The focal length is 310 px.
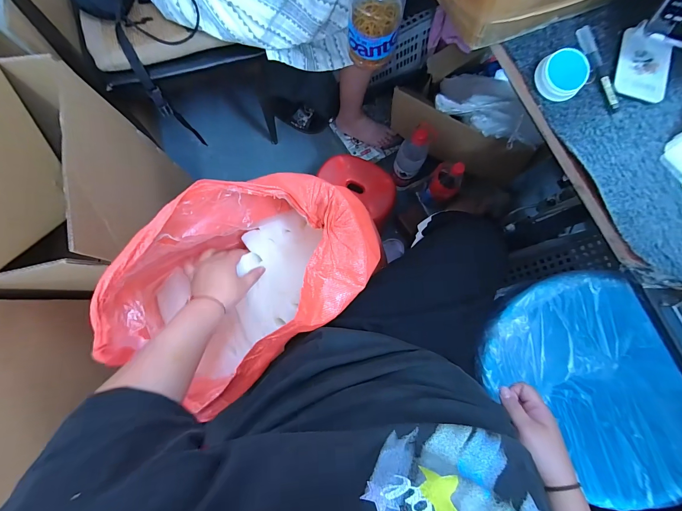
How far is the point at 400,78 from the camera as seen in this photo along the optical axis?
110.2cm

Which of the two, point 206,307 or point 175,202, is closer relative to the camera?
point 175,202

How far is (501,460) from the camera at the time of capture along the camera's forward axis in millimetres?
292

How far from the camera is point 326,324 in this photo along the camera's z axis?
467mm

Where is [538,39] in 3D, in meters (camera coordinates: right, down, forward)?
(0.285, -0.312, 0.442)

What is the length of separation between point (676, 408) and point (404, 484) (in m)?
0.564

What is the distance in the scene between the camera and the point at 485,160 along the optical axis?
87.9cm

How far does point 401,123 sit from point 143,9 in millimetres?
715

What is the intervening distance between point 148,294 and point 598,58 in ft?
2.593

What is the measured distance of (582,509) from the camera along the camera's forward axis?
36.5 centimetres

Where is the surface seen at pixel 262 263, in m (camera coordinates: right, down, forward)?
(-0.154, 0.015, 0.601)

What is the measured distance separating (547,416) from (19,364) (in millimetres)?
855

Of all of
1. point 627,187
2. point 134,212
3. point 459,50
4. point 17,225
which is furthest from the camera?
point 459,50

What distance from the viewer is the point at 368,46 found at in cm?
56.7

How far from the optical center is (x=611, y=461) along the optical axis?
481mm

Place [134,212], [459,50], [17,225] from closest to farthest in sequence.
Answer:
[17,225], [134,212], [459,50]

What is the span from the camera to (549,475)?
382 millimetres

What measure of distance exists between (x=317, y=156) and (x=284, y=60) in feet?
1.326

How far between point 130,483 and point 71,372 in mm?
570

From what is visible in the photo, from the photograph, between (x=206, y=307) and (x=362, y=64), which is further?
(x=362, y=64)

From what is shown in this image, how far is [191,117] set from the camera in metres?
1.093

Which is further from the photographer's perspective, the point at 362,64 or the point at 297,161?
the point at 297,161

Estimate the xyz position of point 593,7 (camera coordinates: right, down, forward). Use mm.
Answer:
(365, -359, 443)
